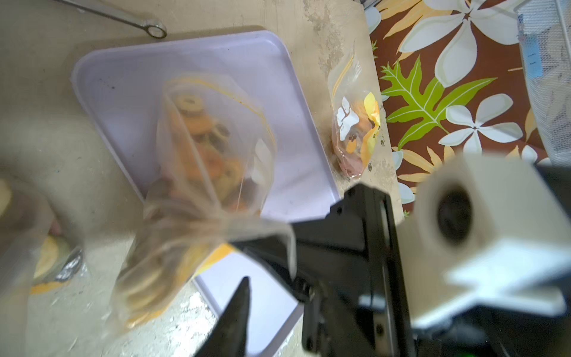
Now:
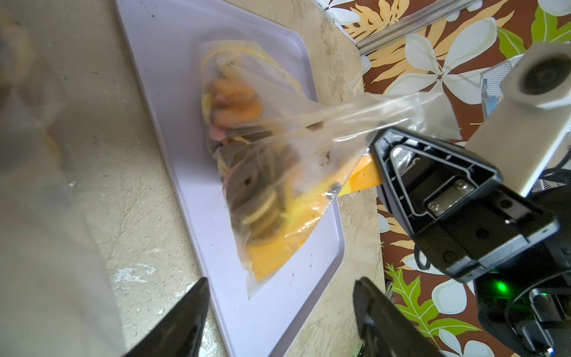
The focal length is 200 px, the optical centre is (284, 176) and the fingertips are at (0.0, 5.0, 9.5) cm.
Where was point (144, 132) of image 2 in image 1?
[128, 191]
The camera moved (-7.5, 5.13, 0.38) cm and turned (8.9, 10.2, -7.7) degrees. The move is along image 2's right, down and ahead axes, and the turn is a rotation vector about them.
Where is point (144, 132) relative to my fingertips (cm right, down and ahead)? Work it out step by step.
Same point in image 1: (128, 191)
Lens distortion: small
Corrected for the turn = (128, 191) rotated by (-8.9, -10.2, 7.7) degrees = (54, 200)
Shift in x = 54 - 144 = -90 px
Pixels from centre = 54 - 284 = -230 px
Depth = (focal length * move right - pixels from centre * move ahead) / shift = (200 * (-7.5) - (-230) * 0.38) / (-90) = (-1500 - (-87.4)) / (-90) = -1412.6 / (-90) = 15.7 cm
Right of the camera ~ -10.9 cm
Down from the camera ~ -3.2 cm
From the fingertips = (right, down, depth) - fingertips = (-10.9, -3.2, 15.7) - (0.0, 5.0, 9.5) = (-10.9, -8.2, 6.2) cm
If I closed now, would that point be between the fingertips? no
